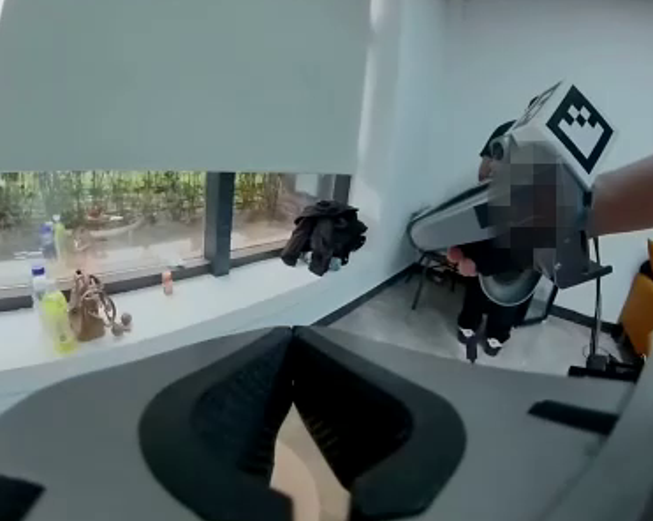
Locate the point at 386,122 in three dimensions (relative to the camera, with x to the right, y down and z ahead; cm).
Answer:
(40.9, -87.6, 155.7)

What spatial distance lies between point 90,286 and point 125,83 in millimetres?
672

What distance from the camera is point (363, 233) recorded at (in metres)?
1.759

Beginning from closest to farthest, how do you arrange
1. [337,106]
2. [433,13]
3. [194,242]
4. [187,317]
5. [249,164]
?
[187,317]
[249,164]
[194,242]
[337,106]
[433,13]

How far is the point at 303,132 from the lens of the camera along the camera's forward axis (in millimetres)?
1259

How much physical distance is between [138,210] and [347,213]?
1.189 metres

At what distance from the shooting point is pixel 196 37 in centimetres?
67.5

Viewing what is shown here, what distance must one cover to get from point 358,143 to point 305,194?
19.66 inches

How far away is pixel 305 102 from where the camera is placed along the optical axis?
1188mm

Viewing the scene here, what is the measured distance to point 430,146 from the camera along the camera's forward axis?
6.855 feet

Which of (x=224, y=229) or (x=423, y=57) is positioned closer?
(x=224, y=229)

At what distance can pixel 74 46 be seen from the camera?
1.348 ft

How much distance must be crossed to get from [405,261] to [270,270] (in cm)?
149.3

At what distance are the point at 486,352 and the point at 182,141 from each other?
2.116 m

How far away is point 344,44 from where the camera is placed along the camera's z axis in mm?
1239

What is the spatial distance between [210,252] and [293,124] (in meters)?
0.760

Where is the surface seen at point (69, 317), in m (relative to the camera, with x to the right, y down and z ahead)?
(-0.755, 0.217, 0.601)

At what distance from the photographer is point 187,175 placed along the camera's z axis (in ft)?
3.505

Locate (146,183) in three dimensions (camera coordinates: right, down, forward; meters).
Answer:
(-0.770, -0.303, 0.951)

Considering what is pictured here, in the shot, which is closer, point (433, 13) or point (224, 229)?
point (224, 229)

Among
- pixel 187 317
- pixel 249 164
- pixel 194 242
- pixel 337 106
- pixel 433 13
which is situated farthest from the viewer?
pixel 433 13

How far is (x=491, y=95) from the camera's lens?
193.9cm

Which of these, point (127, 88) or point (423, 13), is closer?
point (127, 88)
